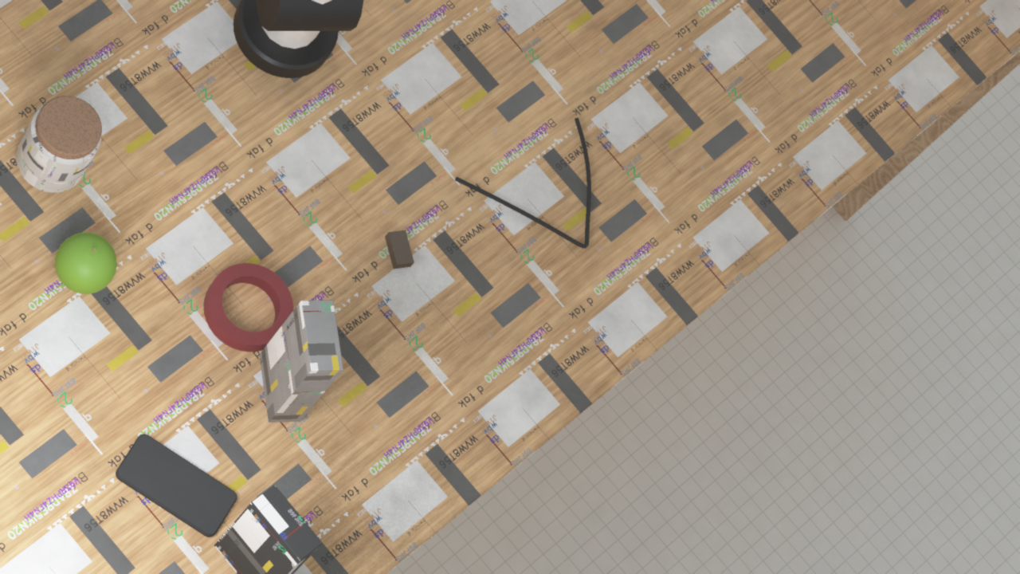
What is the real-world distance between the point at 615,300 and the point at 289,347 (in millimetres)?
526

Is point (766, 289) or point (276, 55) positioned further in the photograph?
point (766, 289)

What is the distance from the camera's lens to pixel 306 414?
4108 millimetres

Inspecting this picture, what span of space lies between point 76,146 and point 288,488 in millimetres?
497

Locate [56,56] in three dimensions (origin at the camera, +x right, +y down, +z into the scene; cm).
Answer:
(-57.9, -29.5, 417.7)

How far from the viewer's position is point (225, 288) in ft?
13.54

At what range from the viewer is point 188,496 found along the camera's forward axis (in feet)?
13.13

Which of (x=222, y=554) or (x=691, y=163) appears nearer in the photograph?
(x=222, y=554)

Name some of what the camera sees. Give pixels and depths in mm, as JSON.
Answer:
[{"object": "box", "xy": [268, 537], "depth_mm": 3873}, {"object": "phone", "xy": [176, 485], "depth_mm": 4002}]

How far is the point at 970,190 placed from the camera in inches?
217.65

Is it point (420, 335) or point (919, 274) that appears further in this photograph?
point (919, 274)

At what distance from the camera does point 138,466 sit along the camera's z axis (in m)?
3.99

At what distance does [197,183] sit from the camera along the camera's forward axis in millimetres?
4177

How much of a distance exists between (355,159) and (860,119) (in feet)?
2.49

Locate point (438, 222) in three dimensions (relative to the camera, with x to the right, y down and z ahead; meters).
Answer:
(-0.093, -0.084, 4.278)

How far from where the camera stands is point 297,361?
3973 millimetres

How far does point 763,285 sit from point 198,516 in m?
1.56

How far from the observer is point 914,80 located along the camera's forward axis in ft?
15.20
